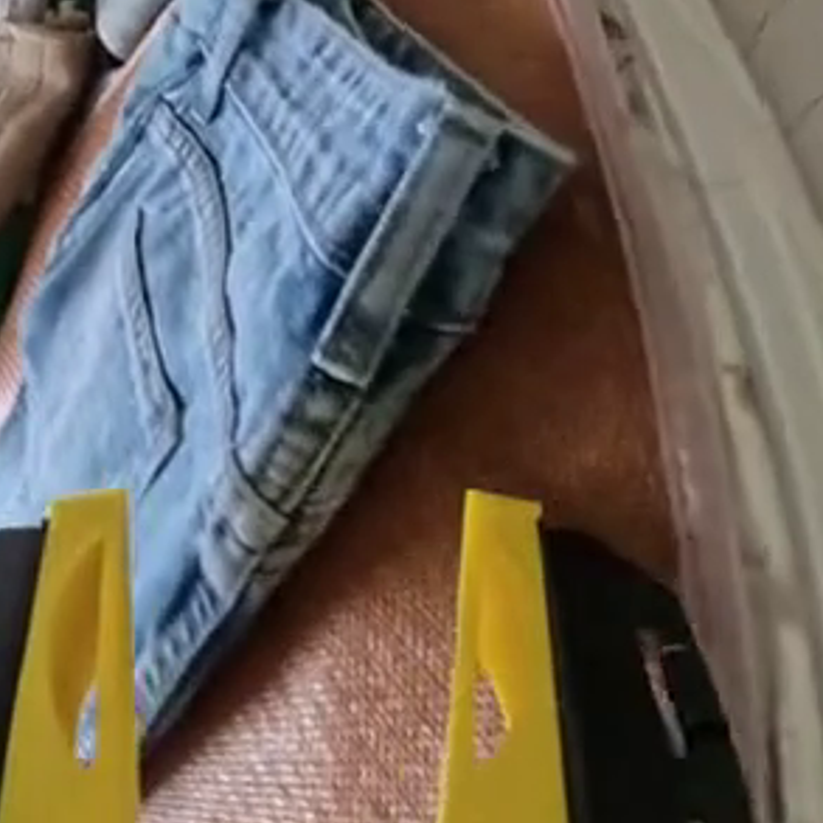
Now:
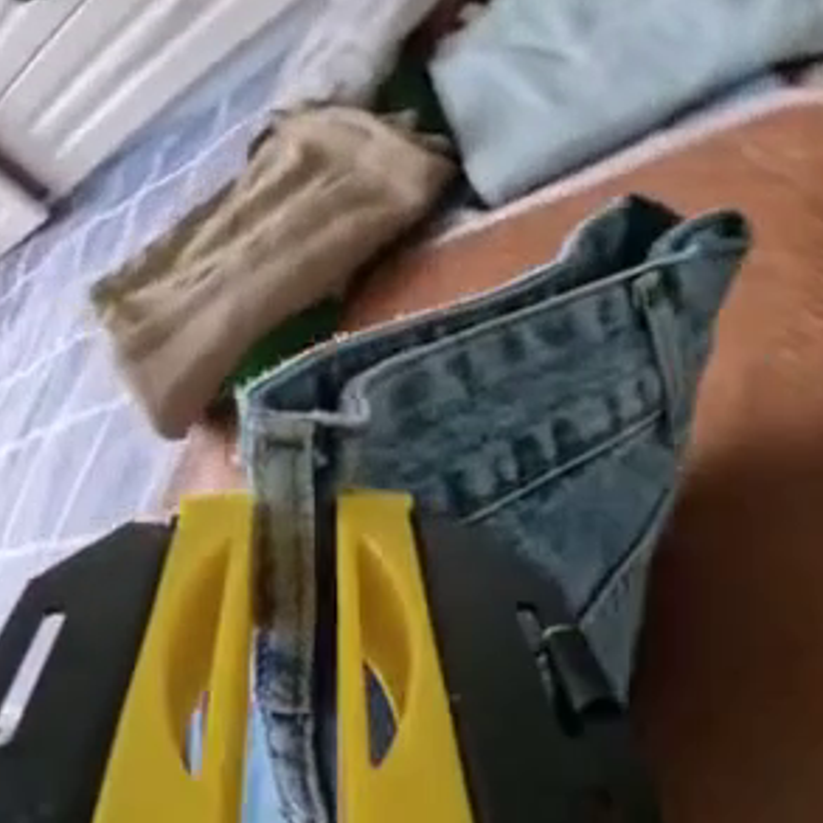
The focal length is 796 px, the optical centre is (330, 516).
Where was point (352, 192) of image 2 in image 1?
[13, 99]
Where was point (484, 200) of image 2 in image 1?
[116, 56]
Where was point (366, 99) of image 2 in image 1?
[33, 5]
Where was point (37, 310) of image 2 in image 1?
out of view
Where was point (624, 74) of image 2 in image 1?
out of view
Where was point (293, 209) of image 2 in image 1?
out of view
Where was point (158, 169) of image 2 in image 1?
out of view
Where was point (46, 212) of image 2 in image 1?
out of view
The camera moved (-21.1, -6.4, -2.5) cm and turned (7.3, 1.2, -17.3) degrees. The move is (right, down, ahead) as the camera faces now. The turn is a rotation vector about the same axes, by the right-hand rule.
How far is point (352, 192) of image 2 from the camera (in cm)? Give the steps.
In image 1: (13, 99)
Lens distortion: too large to triangulate
Depth: about 73.5 cm
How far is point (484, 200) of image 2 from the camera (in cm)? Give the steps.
In image 1: (116, 56)
Lens distortion: too large to triangulate
Depth: about 66.2 cm
